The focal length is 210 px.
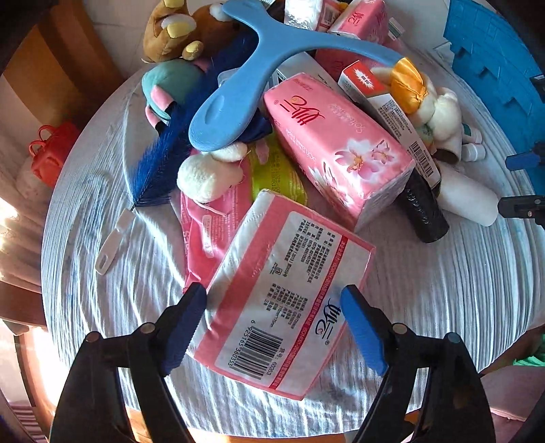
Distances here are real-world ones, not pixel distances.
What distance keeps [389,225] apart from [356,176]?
9.4 centimetres

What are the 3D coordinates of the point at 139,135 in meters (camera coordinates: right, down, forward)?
(-0.213, -0.153, 0.262)

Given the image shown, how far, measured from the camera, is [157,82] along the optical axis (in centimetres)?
19.4

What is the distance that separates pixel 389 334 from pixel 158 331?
3.66 inches

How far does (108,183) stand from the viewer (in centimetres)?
24.1

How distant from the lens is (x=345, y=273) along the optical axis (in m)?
0.119

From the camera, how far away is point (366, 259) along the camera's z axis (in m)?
0.121

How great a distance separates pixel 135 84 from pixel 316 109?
0.559 m

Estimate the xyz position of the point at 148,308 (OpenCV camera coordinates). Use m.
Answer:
(-0.122, 0.077, 0.172)

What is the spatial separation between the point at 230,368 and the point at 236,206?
0.114m

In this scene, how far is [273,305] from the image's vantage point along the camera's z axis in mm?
113

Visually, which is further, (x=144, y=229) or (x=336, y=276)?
(x=144, y=229)

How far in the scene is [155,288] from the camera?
178 mm

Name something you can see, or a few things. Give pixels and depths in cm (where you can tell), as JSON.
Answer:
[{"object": "dark blue feather", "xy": [160, 160], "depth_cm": 19.2}, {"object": "pink-and-white tissue pack", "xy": [290, 290], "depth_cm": 11.6}, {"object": "blue panel", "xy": [494, 61]}, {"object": "larger pink floral tissue pack", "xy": [337, 147], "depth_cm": 11.7}, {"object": "black roll", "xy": [422, 211], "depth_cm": 14.7}, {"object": "red bag", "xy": [51, 153]}]

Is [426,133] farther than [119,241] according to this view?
No

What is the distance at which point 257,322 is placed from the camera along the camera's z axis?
111 millimetres

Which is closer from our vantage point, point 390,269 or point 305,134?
point 305,134

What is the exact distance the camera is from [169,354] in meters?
0.063
